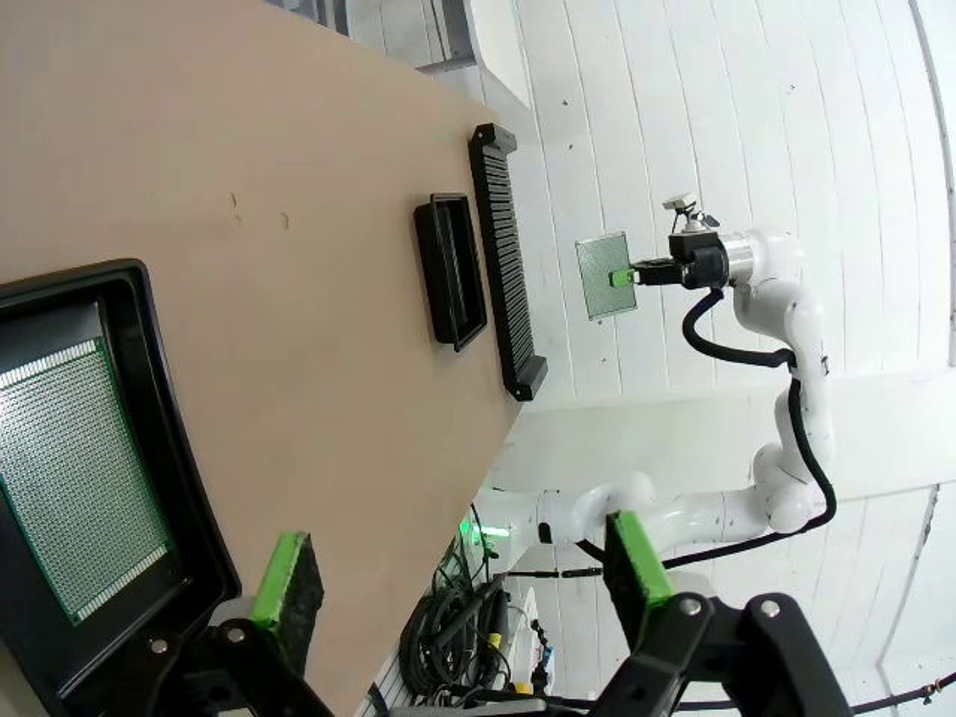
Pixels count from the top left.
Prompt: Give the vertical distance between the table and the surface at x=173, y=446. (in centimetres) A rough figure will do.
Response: Around 3 cm

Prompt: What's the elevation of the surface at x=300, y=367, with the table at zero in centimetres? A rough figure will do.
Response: Around 0 cm

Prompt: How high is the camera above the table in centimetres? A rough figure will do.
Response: Around 24 cm

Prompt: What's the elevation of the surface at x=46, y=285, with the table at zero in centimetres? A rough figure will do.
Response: Around 3 cm

